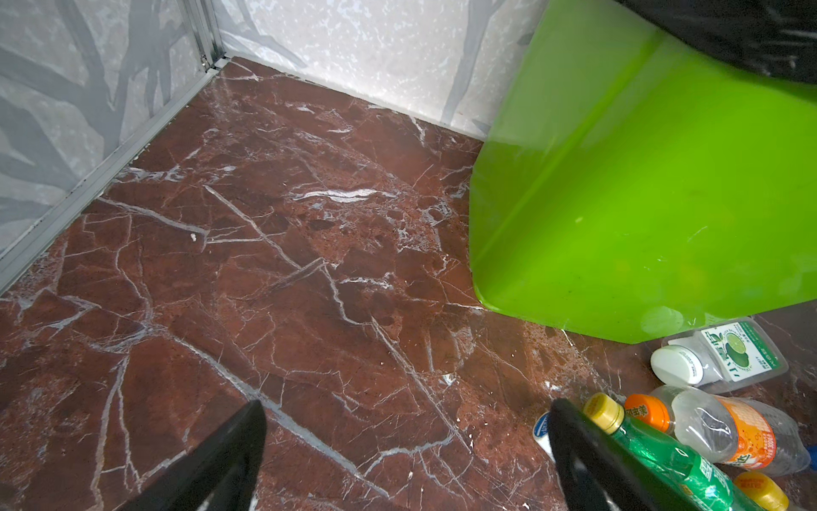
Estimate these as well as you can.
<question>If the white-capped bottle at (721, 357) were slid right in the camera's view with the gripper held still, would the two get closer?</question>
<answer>no</answer>
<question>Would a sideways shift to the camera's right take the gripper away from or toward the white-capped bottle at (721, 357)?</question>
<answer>toward</answer>
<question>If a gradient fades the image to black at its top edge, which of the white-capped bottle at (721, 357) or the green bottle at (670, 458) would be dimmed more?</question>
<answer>the white-capped bottle</answer>
